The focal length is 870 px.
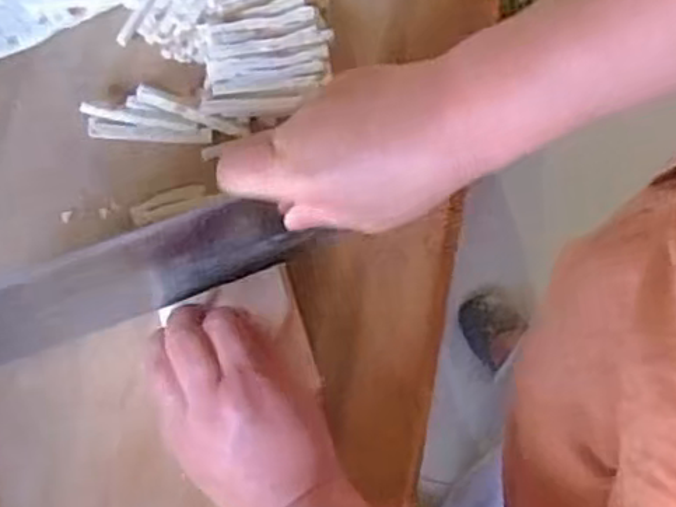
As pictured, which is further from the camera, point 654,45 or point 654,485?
point 654,45

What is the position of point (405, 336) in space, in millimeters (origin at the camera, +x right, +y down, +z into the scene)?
(39, 50, 522)

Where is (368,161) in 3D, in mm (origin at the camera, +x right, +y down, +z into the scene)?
(13, -41, 392)

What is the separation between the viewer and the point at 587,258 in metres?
0.460

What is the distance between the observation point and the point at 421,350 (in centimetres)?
52.5

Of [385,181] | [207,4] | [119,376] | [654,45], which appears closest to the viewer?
[654,45]

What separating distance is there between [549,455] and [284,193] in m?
0.168

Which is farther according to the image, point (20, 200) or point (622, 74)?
point (20, 200)

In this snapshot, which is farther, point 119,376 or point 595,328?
point 119,376

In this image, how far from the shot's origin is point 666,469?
0.220 meters

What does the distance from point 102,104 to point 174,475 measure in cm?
23.0

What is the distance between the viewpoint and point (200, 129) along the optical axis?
535 mm

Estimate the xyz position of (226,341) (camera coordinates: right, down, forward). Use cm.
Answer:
(-5.8, 4.5, 44.1)

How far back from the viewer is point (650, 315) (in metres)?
0.268

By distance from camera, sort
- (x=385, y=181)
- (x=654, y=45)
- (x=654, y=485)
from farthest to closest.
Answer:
(x=385, y=181)
(x=654, y=45)
(x=654, y=485)

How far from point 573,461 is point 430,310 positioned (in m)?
0.156

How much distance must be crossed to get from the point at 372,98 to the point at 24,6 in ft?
0.923

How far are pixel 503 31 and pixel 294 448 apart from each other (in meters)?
0.221

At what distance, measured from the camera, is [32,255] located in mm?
513

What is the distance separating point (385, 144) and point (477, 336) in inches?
37.46

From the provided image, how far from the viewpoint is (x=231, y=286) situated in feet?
1.648

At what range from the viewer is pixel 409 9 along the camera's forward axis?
555mm

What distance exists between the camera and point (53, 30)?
1.820 feet
